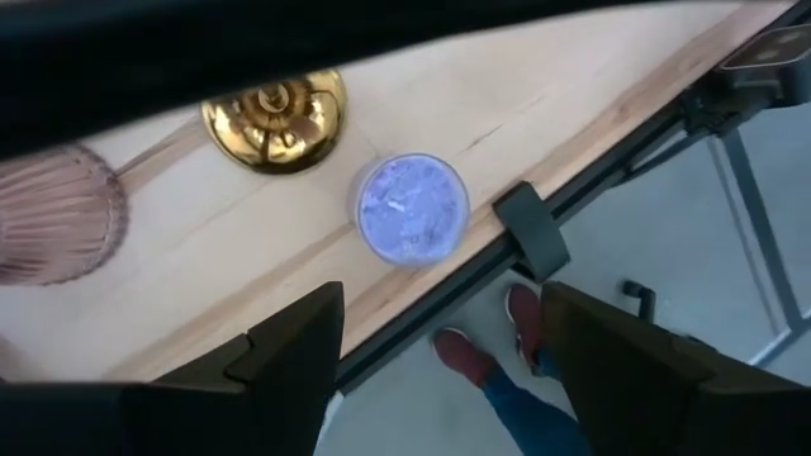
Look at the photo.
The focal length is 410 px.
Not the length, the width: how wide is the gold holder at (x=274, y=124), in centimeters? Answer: 4.2 centimeters
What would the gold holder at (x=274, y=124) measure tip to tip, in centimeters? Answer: 6.1 centimeters
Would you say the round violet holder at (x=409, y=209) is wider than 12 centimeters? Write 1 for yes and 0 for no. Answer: 0
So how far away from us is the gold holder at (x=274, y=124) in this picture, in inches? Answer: 7.5 inches
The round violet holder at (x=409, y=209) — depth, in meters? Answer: 0.186 meters
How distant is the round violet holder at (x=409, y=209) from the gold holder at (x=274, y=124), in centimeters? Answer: 7.5 centimeters
